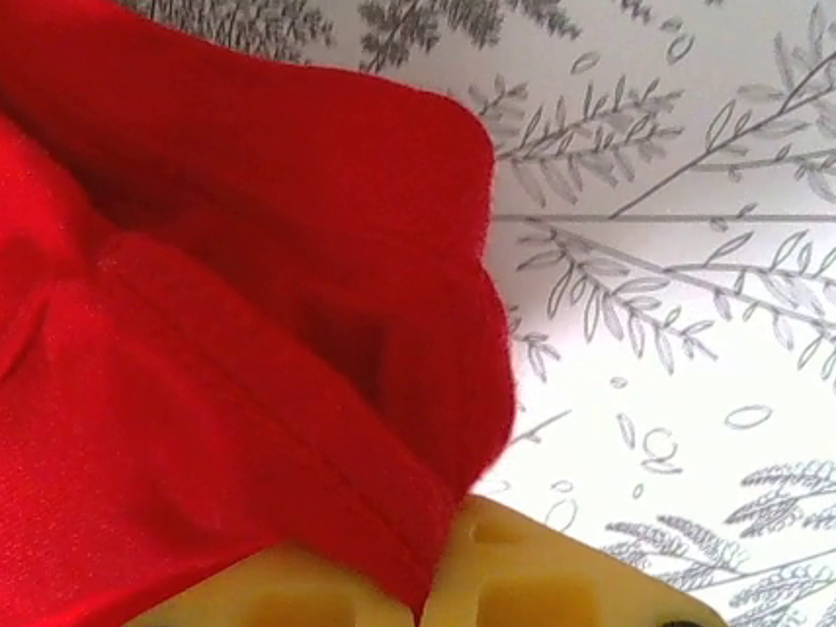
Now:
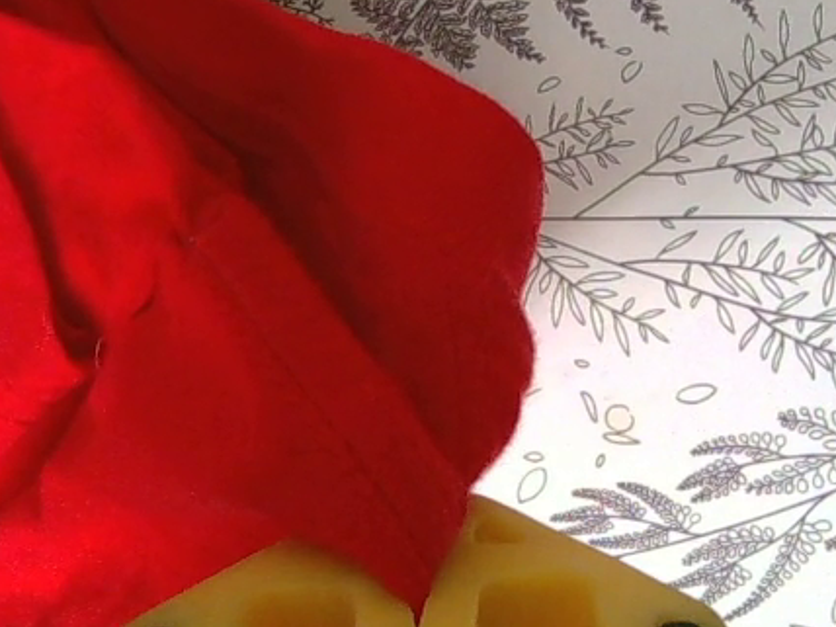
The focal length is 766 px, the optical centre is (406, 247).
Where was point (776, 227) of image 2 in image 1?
out of view
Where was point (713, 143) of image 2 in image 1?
[774, 133]
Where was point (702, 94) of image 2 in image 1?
[761, 76]
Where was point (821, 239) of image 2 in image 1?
out of view
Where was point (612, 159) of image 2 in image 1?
[656, 150]
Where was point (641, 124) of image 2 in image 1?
[691, 109]
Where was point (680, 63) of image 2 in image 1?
[737, 39]
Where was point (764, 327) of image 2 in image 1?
[827, 343]
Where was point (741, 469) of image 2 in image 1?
[797, 502]
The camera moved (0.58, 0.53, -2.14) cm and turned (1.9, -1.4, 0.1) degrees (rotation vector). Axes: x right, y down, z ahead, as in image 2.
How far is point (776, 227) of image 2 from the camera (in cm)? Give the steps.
Match in image 1: out of view, so can't triangulate
Estimated depth ≈ 15.4 cm
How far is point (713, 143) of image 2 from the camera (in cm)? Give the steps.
Match in image 1: (774, 133)
Lens distortion: small
Corrected for the turn = (774, 133) rotated by (-1.9, 1.4, -0.1) degrees = (795, 157)
Shift in x = 795 - 713 = 82 px
Pixels from centre = 795 - 406 = 389 px
Depth = (focal length * move right - pixels from centre * move ahead) / shift = (766 * 0.58 - 389 * (-2.14)) / 82 = (444.28 - (-832.46)) / 82 = 1276.74 / 82 = 15.6 cm
